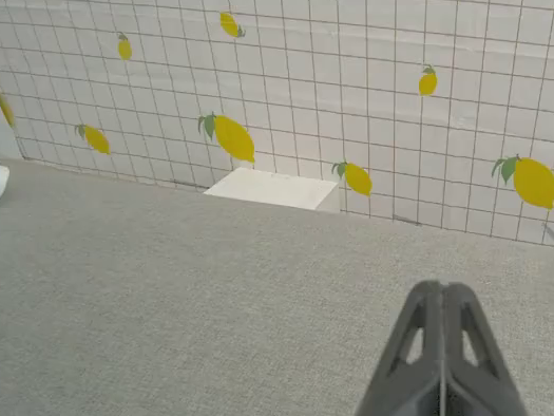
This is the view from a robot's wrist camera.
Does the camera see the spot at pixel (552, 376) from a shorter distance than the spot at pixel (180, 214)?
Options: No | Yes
Yes
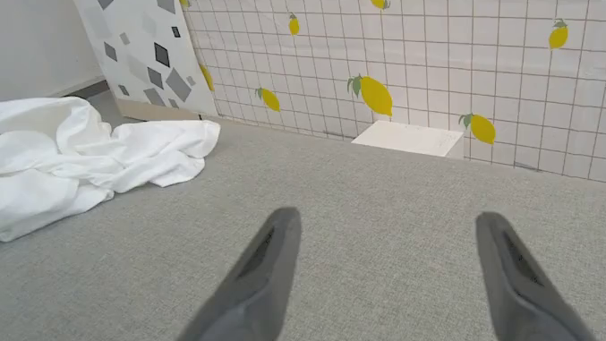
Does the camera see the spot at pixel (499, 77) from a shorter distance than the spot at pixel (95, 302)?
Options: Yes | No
No
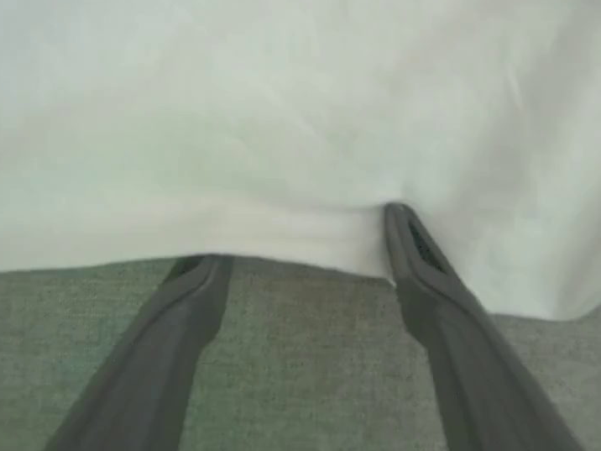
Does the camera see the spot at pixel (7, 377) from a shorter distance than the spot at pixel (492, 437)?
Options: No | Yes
No
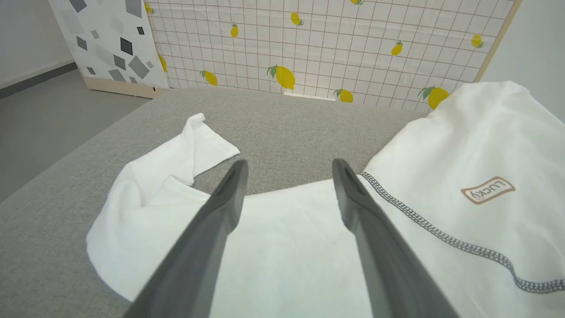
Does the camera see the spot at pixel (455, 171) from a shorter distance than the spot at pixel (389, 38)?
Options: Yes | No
Yes
